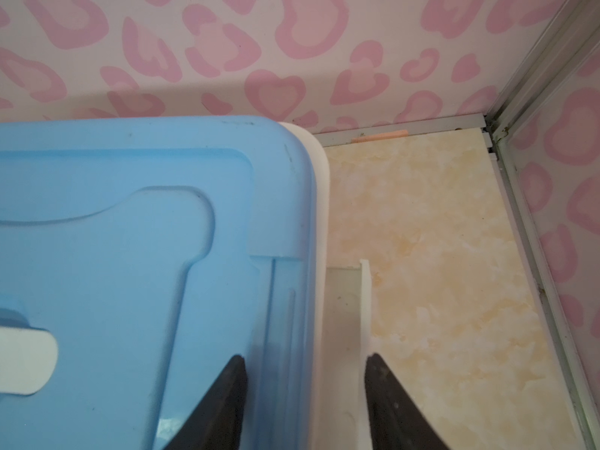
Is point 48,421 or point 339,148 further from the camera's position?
point 339,148

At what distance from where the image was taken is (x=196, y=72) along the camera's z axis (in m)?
0.284

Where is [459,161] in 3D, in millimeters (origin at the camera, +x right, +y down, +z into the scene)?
(196, -73, 307)

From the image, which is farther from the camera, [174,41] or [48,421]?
[174,41]

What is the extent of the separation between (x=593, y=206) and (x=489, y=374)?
18.9cm

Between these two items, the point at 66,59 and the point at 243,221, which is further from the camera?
the point at 66,59

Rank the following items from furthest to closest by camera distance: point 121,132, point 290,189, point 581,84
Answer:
point 581,84
point 121,132
point 290,189

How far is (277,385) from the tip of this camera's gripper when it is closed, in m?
0.010

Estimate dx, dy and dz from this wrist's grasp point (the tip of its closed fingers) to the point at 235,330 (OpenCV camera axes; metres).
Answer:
(-0.029, -0.007, 0.017)

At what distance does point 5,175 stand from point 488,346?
39.8 cm

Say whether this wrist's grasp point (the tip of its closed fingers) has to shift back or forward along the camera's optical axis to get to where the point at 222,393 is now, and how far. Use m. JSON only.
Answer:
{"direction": "back", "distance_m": 0.020}

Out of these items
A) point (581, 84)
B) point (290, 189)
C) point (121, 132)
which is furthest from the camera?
point (581, 84)

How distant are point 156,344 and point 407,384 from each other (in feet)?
0.769

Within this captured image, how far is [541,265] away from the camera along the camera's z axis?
0.992 ft

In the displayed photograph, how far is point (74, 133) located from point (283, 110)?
0.771 ft

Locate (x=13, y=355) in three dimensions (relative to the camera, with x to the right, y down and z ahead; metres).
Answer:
(-0.139, 0.059, 0.125)

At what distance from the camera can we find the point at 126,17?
0.233m

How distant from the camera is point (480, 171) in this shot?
0.979 feet

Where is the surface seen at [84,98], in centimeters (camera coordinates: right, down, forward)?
(-26.1, -14.5, 31.2)

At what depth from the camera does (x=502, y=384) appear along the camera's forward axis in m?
0.233

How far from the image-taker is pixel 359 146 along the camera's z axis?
33.4 cm

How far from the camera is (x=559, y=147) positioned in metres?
0.278

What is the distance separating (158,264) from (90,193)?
6.0 centimetres

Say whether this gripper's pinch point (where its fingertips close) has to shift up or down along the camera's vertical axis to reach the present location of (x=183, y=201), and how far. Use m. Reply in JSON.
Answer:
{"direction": "up", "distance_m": 0.062}

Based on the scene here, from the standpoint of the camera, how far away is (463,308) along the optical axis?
257 millimetres

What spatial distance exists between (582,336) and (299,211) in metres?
0.365

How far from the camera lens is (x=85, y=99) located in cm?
31.3
